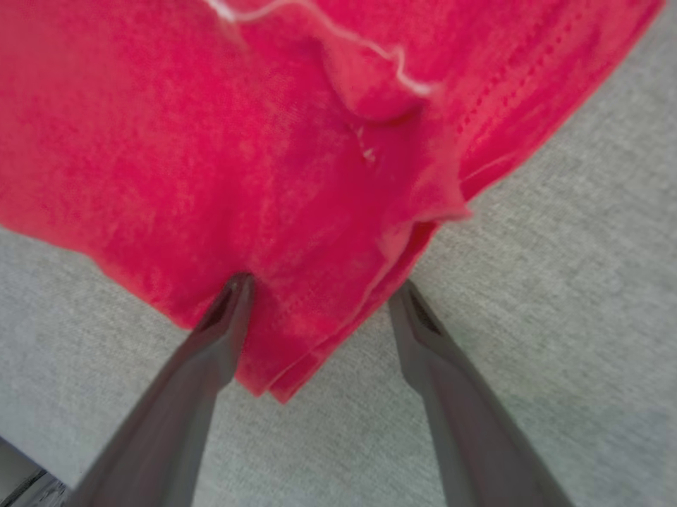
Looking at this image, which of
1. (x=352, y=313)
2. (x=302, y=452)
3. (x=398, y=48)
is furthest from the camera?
(x=302, y=452)

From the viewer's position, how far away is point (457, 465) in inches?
2.53

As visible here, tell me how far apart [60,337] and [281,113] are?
0.114 metres

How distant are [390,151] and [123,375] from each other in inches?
4.61

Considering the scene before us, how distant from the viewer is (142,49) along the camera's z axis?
0.080m

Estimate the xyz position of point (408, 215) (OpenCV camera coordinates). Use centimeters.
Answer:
(1.6, -0.9, 8.1)

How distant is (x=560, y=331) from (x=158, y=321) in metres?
0.114

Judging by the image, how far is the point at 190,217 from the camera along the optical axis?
0.302ft

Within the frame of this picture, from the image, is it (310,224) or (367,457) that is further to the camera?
(367,457)

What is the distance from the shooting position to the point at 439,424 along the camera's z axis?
72mm

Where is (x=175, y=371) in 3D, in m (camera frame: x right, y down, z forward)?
(-0.033, 0.024, 0.068)

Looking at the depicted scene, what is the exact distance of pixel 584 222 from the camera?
0.083 metres

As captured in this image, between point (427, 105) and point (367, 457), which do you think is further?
point (367, 457)

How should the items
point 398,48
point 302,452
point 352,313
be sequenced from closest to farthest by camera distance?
point 398,48 → point 352,313 → point 302,452

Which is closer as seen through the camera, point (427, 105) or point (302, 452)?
point (427, 105)

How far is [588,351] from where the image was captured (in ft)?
0.299

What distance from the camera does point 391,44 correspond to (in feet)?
0.238

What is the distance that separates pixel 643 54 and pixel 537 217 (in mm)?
38

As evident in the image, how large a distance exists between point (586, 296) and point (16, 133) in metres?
0.160

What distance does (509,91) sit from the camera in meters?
0.074

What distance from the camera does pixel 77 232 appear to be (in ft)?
0.319

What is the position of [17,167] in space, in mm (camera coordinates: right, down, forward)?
(-96, -26, 93)
